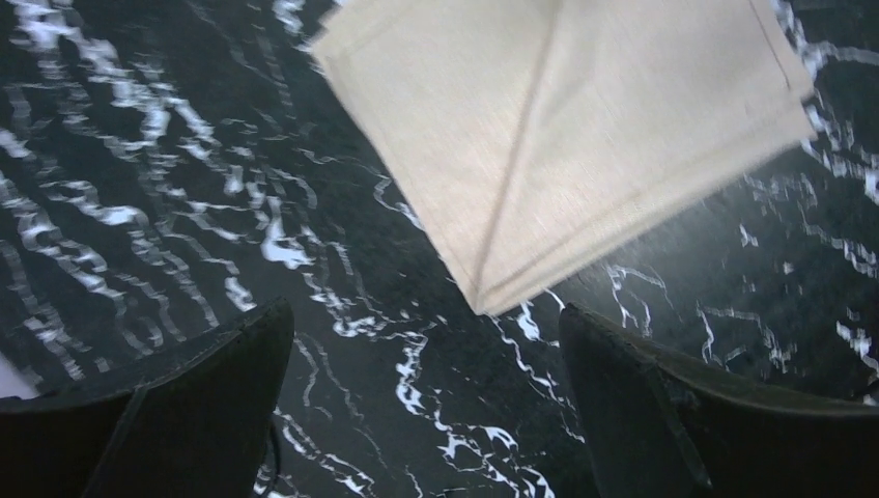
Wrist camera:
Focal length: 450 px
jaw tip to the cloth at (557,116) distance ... 21.0 centimeters
